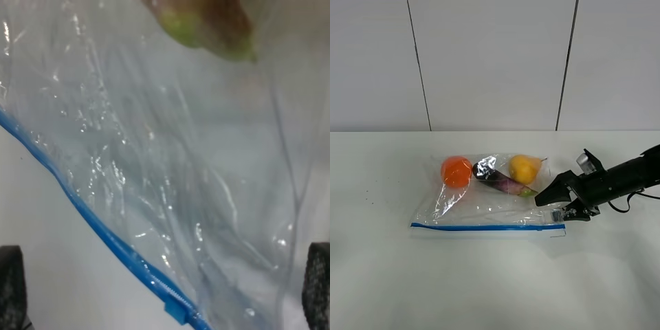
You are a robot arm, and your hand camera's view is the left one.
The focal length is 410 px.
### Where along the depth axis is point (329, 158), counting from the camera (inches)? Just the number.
5.0

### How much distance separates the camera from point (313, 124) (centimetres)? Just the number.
13.1

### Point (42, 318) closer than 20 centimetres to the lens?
No

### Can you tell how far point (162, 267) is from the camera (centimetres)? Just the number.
20.1

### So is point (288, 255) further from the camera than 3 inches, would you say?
Yes

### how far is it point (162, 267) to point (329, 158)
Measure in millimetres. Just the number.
103

